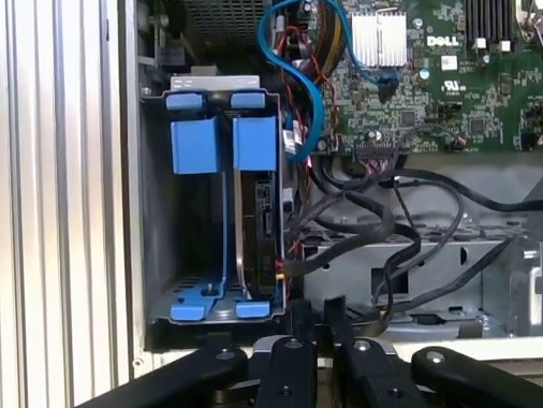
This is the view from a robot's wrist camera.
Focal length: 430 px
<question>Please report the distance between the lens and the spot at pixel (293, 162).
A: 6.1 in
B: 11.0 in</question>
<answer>B</answer>
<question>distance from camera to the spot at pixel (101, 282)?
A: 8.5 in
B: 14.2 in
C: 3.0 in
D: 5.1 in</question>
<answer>B</answer>
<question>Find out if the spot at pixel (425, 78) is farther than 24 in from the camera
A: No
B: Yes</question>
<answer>A</answer>
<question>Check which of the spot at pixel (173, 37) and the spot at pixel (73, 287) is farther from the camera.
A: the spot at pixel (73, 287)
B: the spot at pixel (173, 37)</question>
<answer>A</answer>
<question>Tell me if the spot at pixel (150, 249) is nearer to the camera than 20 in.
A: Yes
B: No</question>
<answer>A</answer>
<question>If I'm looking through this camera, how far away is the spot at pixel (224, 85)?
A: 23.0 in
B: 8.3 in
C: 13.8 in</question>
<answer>B</answer>
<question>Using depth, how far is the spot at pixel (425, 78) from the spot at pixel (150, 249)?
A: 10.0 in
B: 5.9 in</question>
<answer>A</answer>
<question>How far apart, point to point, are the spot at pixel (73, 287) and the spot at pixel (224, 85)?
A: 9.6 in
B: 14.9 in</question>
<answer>A</answer>
